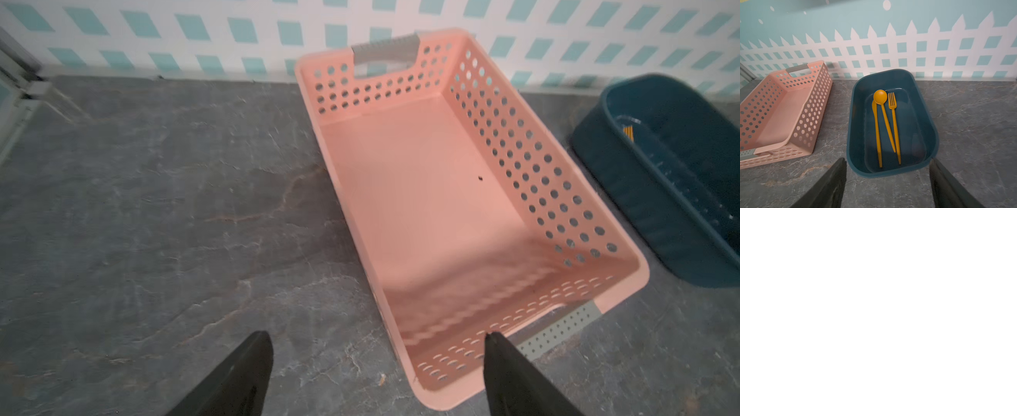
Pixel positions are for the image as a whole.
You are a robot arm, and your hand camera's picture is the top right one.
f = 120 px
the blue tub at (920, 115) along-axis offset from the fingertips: 16.1 cm
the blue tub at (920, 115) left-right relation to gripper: right
